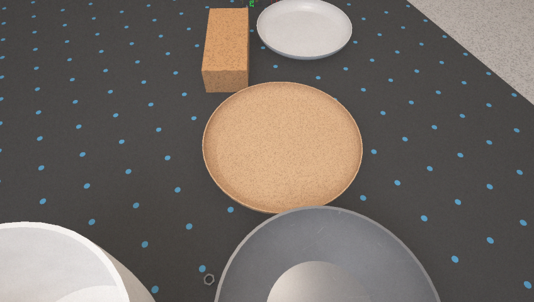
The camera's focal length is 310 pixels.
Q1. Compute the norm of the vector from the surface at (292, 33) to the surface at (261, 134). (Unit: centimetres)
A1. approximately 21 centimetres

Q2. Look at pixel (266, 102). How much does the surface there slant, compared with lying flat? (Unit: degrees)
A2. approximately 2 deg

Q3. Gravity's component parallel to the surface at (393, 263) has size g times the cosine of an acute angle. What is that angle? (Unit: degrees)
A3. approximately 39 deg

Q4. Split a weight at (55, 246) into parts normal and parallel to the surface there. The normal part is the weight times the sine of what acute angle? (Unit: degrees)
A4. approximately 3 deg

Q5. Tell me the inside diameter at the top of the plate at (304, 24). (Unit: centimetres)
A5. approximately 15 centimetres

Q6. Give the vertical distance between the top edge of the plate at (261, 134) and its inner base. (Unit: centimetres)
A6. approximately 2 centimetres

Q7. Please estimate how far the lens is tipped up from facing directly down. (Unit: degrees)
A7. approximately 33 deg

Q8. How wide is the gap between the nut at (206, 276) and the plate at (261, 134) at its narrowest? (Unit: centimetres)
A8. approximately 7 centimetres

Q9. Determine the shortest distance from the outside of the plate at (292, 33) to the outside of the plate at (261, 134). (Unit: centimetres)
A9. approximately 6 centimetres

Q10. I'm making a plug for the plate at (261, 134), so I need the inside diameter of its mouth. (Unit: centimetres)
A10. approximately 18 centimetres

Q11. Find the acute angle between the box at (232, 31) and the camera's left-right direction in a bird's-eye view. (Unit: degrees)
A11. approximately 89 deg

